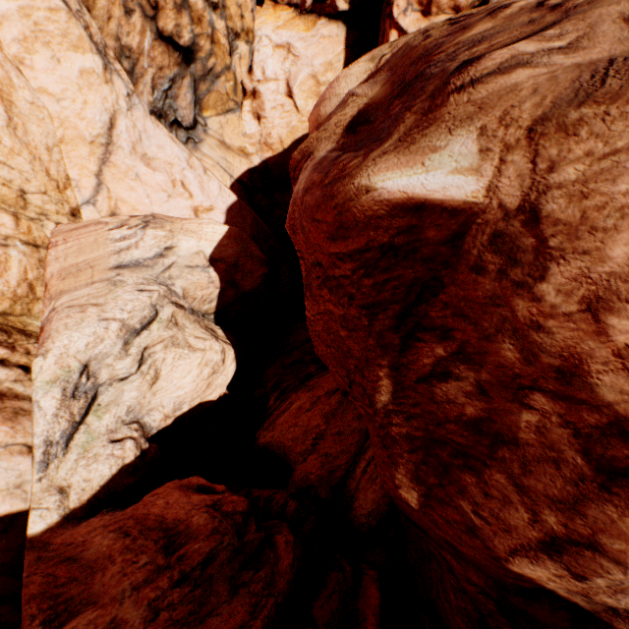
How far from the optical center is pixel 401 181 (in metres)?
4.45

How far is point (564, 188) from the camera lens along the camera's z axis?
342 centimetres

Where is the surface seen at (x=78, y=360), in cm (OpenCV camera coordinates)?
(-606, 117, 806)

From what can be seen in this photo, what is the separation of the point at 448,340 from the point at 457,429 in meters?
1.49

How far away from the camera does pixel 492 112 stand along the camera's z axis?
414 cm

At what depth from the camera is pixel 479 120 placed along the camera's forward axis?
13.8ft

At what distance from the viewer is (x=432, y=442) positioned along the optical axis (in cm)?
546

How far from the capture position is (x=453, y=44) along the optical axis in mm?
6648

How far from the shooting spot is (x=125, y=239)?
416 inches

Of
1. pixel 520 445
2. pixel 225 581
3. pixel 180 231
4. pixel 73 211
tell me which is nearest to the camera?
pixel 520 445

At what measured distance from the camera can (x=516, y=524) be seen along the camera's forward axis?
15.0 ft

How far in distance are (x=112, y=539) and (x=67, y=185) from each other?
40.3 ft

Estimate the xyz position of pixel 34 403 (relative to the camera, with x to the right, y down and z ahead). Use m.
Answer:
(-6.45, 2.05, 7.25)

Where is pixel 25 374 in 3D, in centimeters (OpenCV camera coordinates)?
(-835, 174, 907)

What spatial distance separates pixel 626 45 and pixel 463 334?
4632 mm

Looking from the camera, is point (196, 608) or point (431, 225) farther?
point (196, 608)

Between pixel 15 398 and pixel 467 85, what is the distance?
12.4 metres

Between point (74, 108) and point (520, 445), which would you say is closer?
point (520, 445)

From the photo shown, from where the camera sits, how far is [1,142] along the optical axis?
989 centimetres

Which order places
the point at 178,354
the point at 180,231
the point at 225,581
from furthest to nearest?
the point at 180,231
the point at 178,354
the point at 225,581

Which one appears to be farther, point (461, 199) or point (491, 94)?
point (491, 94)

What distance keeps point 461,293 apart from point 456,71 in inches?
140

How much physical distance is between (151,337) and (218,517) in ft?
17.8
